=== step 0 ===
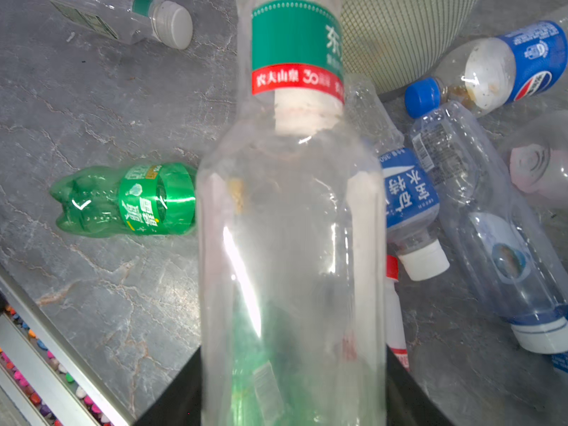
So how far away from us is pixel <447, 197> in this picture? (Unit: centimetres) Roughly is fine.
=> That's 18cm.
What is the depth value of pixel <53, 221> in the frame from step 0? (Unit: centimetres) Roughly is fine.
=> Looks like 27cm.
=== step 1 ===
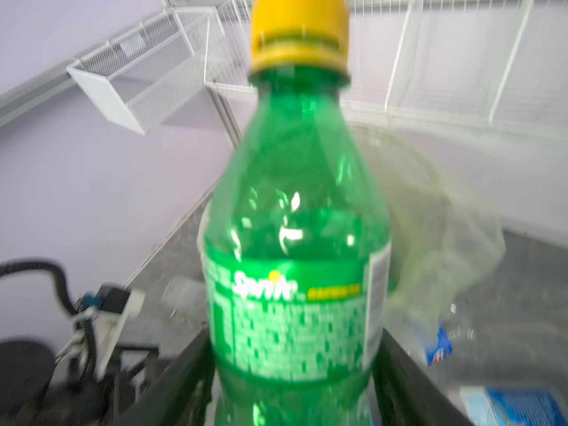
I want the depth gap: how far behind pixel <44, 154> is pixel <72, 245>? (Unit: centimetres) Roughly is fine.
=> Around 8cm, I think.
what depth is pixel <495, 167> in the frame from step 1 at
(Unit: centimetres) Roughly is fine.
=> Its depth is about 44cm.
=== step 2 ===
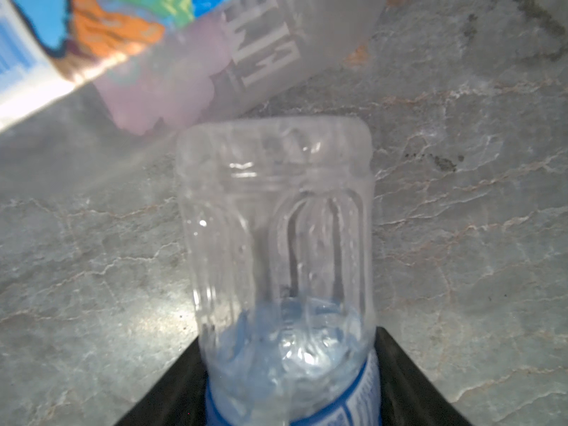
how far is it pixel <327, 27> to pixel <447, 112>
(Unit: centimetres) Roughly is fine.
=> About 7cm, straight-line.
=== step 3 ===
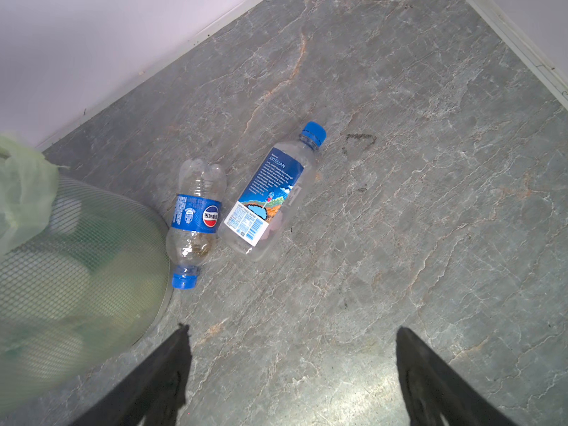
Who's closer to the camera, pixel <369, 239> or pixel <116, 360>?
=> Closer: pixel <369, 239>
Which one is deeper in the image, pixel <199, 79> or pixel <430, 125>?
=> Probably pixel <199, 79>.
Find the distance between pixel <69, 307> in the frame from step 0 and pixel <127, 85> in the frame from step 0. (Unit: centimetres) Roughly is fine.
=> Estimated: 24cm.
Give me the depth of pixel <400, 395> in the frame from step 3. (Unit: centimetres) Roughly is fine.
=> 28cm.
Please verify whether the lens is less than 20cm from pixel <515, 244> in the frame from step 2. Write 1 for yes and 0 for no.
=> 1
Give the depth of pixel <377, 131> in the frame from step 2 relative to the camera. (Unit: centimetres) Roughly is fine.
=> I'd estimate 11cm.
